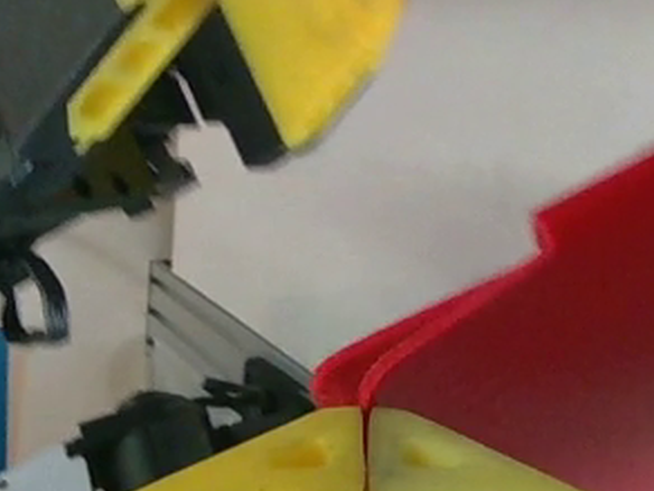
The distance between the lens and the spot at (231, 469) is 0.080 meters.
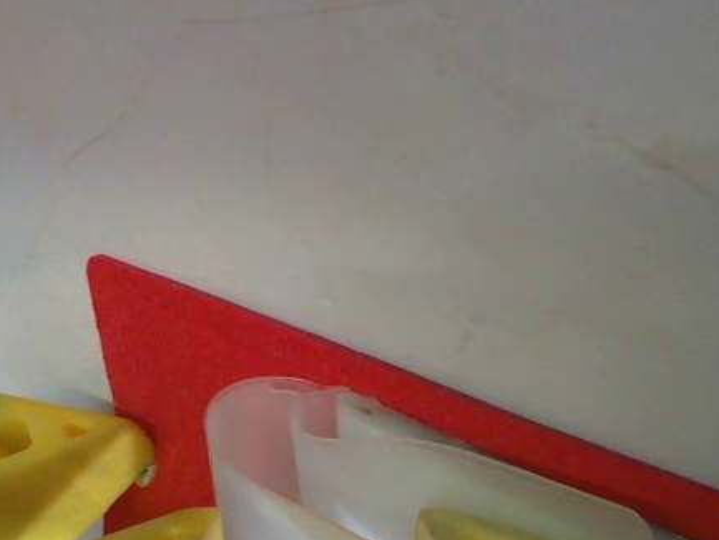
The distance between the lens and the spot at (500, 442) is 0.091 meters.
